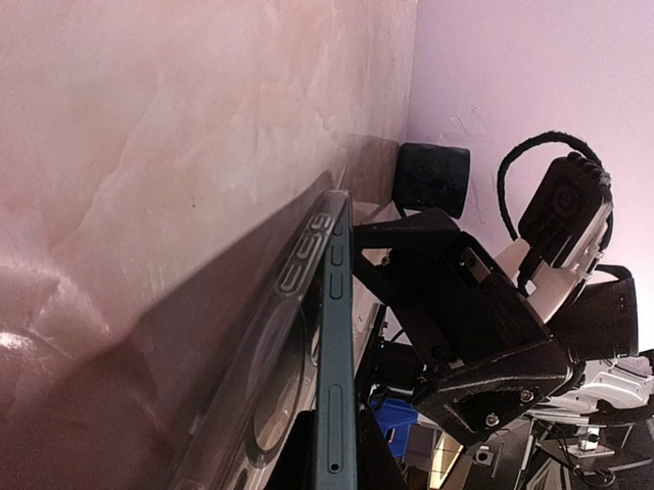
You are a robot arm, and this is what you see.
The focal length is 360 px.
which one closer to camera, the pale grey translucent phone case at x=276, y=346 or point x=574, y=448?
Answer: the pale grey translucent phone case at x=276, y=346
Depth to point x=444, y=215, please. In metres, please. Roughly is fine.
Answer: 0.21 m
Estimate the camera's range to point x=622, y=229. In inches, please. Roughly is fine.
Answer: 19 in
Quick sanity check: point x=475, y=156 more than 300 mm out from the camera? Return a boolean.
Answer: true
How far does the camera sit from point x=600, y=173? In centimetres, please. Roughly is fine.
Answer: 13 cm
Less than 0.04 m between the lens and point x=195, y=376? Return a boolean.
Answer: false
